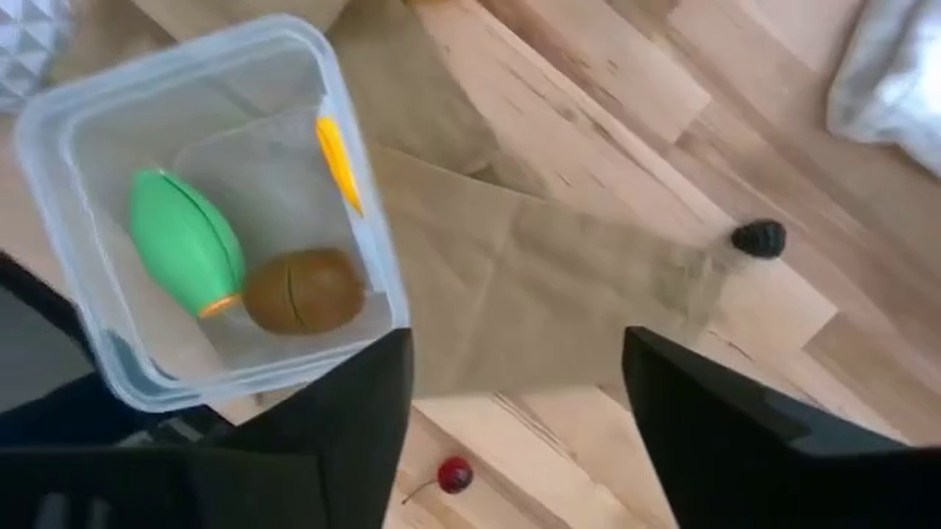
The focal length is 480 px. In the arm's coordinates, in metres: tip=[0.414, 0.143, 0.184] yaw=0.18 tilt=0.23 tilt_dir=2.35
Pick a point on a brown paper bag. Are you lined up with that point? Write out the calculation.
Brown paper bag: pixel (531, 279)
Spot straight below the gripper: (538, 245)
Error right in the image: about -0.004 m
Error up in the image: about -0.021 m
Image right, in the arm's axes = (cos(yaw), sin(yaw)) = (cos(0.18), sin(0.18)) = (0.984, 0.179)
Image up, in the arm's axes = (-sin(yaw), cos(yaw)) = (-0.179, 0.984)
Move = error right * image right + error up * image up = -0.004 * (0.984, 0.179) + (-0.021) * (-0.179, 0.984) = (0.000, -0.021) m
Target = tip + move = (0.414, 0.143) + (0.000, -0.021) = (0.414, 0.122) m
Distance to move = sqrt(0.000^2 + (-0.021)^2) = 0.021 m
Lined up (within 0.02 m)? 0.021 >= 0.02, so no
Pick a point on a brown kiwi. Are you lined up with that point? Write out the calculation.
Brown kiwi: pixel (306, 288)
Spot straight below the gripper: (538, 245)
Error right in the image: about -0.122 m
Error up in the image: about -0.018 m
Image right, in the arm's axes = (cos(yaw), sin(yaw)) = (cos(0.18), sin(0.18)) = (0.984, 0.179)
Image up, in the arm's axes = (-sin(yaw), cos(yaw)) = (-0.179, 0.984)
Move = error right * image right + error up * image up = -0.122 * (0.984, 0.179) + (-0.018) * (-0.179, 0.984) = (-0.117, -0.040) m
Target = tip + move = (0.414, 0.143) + (-0.117, -0.040) = (0.297, 0.103) m
Distance to move = sqrt((-0.117)^2 + (-0.040)^2) = 0.124 m
Lined up (within 0.02 m)? 0.124 >= 0.02, so no
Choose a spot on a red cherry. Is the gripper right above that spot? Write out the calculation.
Red cherry: pixel (455, 473)
Spot straight below the gripper: (538, 245)
Error right in the image: about -0.051 m
Error up in the image: about -0.154 m
Image right, in the arm's axes = (cos(yaw), sin(yaw)) = (cos(0.18), sin(0.18)) = (0.984, 0.179)
Image up, in the arm's axes = (-sin(yaw), cos(yaw)) = (-0.179, 0.984)
Move = error right * image right + error up * image up = -0.051 * (0.984, 0.179) + (-0.154) * (-0.179, 0.984) = (-0.023, -0.161) m
Target = tip + move = (0.414, 0.143) + (-0.023, -0.161) = (0.391, -0.018) m
Distance to move = sqrt((-0.023)^2 + (-0.161)^2) = 0.163 m
Lined up (within 0.02 m)? 0.163 >= 0.02, so no
